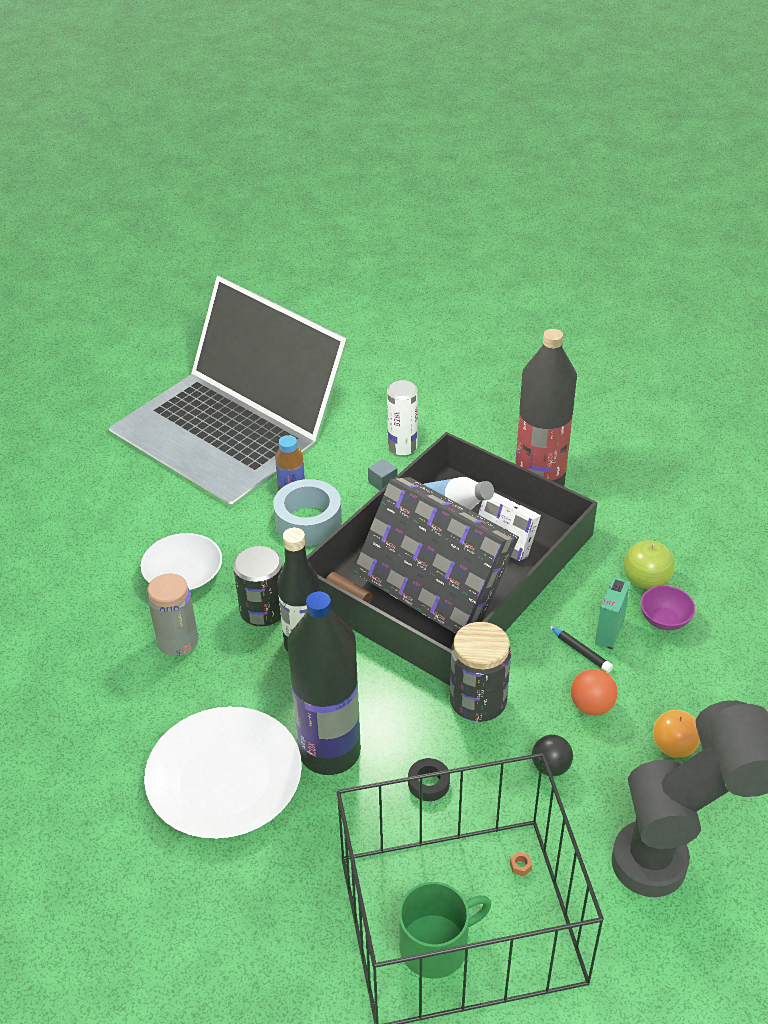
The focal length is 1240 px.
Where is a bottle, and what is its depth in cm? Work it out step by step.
Position in the image: (546, 410)
Edges: (520, 403), (572, 408)
Span in the image = sqrt((572 - 520)^2 + (408 - 403)^2) = 52 px
Actual span: about 8.4 cm
Distance = focal length * actual span / span in the image = 1240 * 8.4 / 52 = 200.3 cm
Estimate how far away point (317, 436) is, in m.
2.223
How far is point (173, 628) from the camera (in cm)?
183.1
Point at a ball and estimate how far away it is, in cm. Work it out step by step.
Position in the image: (594, 692)
Edges: (571, 692), (617, 692)
Span in the image = 617 - 571 = 46 px
Actual span: about 6.4 cm
Distance = focal length * actual span / span in the image = 1240 * 6.4 / 46 = 172.5 cm
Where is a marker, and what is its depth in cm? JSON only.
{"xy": [583, 649], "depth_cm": 186.1}
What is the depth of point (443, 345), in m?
2.449
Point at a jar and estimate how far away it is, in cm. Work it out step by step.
Position in the image: (172, 614)
Edges: (152, 618), (193, 610)
Span in the image = sqrt((193 - 152)^2 + (618 - 610)^2) = 42 px
Actual span: about 6.1 cm
Distance = focal length * actual span / span in the image = 1240 * 6.1 / 42 = 180.1 cm
